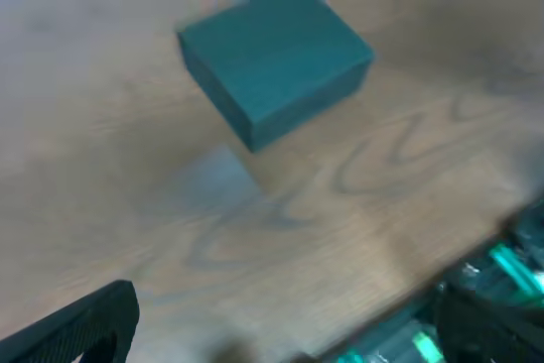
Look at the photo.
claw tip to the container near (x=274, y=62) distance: 0.374 m
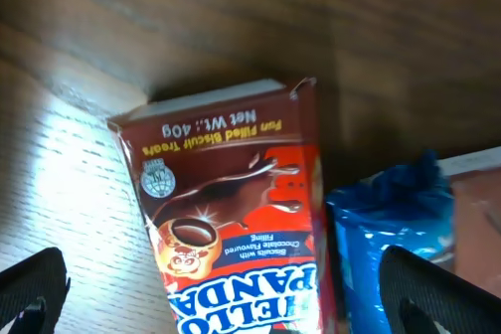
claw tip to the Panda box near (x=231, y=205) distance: 0.023 m
